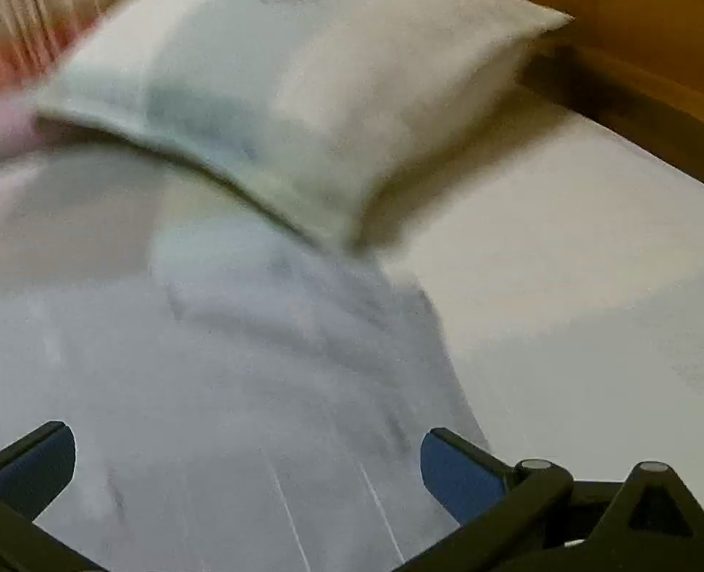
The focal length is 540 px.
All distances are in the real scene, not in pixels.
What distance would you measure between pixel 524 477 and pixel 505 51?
0.474 m

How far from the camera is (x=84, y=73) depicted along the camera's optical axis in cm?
65.6

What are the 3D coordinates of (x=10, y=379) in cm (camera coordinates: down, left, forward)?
(6.5, 23.6, 31.8)

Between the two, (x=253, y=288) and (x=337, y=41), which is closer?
(x=253, y=288)

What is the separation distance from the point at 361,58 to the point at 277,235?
162 mm

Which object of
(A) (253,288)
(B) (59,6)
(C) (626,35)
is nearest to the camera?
(A) (253,288)

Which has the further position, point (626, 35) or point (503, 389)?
point (626, 35)

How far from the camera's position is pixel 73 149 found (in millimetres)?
783

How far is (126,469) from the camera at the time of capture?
0.245 m

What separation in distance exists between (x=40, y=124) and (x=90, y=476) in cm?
74.4

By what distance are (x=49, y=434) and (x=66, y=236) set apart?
18.13 inches

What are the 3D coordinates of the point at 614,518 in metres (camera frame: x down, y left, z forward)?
(0.034, -0.042, 0.071)

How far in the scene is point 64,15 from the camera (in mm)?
1908

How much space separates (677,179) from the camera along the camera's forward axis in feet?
1.379

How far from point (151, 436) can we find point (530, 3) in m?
0.565

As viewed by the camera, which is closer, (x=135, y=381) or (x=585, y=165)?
(x=135, y=381)

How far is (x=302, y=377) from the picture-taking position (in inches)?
11.53

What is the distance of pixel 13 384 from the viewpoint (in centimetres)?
31.4

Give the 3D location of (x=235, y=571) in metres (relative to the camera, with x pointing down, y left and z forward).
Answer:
(0.115, 0.043, 0.192)

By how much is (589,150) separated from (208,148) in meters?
0.374

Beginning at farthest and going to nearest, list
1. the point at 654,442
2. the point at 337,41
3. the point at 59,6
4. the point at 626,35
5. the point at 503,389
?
the point at 59,6
the point at 626,35
the point at 337,41
the point at 503,389
the point at 654,442

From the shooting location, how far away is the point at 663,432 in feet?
0.718

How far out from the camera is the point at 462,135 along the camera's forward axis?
1.610 feet
